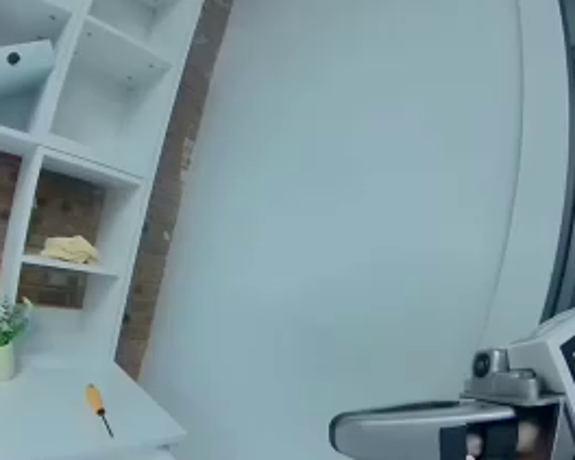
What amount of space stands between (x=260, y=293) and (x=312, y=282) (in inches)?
6.87

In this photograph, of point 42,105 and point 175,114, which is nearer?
point 42,105

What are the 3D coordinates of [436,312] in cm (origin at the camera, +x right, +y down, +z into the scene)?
(31.5, 15.9, 67.5)

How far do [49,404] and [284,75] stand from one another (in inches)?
45.37

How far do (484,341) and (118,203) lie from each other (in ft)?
3.14

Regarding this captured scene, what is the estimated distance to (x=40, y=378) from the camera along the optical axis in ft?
1.73

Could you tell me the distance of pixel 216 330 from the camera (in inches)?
39.83

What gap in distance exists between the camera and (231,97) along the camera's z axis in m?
1.25

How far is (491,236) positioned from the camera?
0.65 m

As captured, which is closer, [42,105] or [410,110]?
[42,105]

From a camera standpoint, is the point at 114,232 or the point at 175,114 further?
the point at 175,114

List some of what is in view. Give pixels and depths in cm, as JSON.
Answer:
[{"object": "small orange screwdriver", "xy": [96, 404], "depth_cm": 51.3}]

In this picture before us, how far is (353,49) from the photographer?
961mm

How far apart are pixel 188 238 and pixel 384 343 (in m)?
0.79

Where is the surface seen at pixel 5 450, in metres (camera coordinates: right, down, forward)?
(-0.406, 0.316, 0.296)

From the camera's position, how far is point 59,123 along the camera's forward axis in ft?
2.66

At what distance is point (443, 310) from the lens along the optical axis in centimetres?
66.7

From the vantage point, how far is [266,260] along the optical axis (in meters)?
0.97
